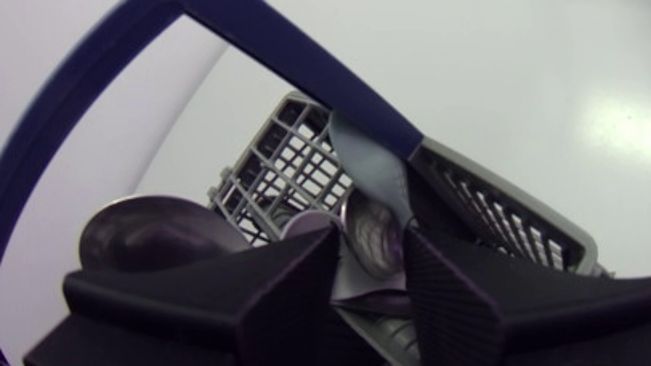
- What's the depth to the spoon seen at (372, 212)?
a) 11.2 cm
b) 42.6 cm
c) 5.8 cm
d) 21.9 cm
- a
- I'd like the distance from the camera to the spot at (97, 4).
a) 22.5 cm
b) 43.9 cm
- b
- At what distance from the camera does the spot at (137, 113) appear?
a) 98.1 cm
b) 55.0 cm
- b
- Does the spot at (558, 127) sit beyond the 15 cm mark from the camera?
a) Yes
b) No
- a
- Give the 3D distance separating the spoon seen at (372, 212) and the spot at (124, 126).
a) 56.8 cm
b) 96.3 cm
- a
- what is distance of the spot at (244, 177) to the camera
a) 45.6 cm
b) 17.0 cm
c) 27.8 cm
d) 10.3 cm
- b
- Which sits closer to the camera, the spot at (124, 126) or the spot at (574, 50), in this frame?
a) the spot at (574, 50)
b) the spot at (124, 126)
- a
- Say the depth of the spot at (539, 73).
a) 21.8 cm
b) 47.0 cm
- a
